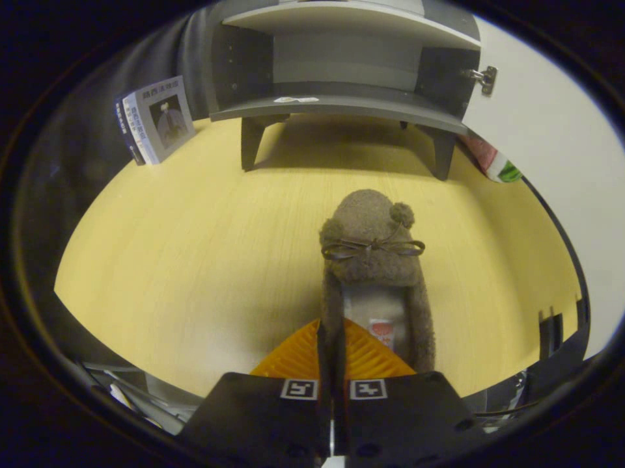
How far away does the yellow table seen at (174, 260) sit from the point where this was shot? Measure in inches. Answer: 8.9 inches
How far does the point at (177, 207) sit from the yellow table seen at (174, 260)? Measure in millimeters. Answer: 105 millimeters
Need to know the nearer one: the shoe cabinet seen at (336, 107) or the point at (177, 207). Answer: The shoe cabinet seen at (336, 107)
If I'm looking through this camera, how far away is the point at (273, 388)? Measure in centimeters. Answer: 6.1 centimeters
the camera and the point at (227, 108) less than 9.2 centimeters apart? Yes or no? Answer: No
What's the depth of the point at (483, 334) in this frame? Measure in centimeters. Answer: 15.7 centimeters
